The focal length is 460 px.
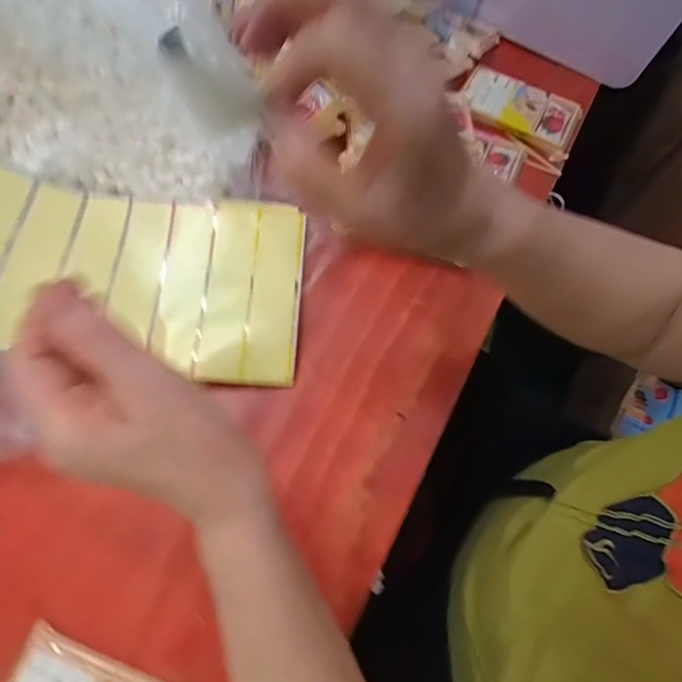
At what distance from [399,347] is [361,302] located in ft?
0.178

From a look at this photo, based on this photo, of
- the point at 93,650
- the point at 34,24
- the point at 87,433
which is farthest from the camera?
the point at 34,24

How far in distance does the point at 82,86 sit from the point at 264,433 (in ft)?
1.186

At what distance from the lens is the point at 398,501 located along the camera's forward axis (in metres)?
0.382

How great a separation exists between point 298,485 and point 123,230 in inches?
11.23

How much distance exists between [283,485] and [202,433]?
0.189m

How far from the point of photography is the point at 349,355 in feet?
1.385

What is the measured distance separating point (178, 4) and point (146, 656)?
1.825ft

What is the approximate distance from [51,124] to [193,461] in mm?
406

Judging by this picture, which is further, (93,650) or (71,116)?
(71,116)

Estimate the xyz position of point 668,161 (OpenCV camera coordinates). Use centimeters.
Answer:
(45.0, -24.7, 63.8)

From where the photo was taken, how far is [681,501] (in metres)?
0.262

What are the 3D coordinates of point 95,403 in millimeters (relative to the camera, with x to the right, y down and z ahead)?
(-104, 26, 197)

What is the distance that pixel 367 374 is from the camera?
1.371 ft

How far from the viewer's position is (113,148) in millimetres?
453

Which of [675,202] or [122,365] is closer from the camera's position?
[122,365]

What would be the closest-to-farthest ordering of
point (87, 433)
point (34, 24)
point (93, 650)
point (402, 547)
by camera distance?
point (87, 433), point (93, 650), point (34, 24), point (402, 547)

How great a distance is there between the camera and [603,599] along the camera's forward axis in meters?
0.272

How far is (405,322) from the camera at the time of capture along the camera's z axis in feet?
1.421

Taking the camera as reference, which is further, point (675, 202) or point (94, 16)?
point (675, 202)

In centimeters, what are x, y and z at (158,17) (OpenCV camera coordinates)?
(-17.0, -30.0, 43.1)

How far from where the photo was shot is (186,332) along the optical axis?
1.318 feet

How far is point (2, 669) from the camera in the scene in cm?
33.0
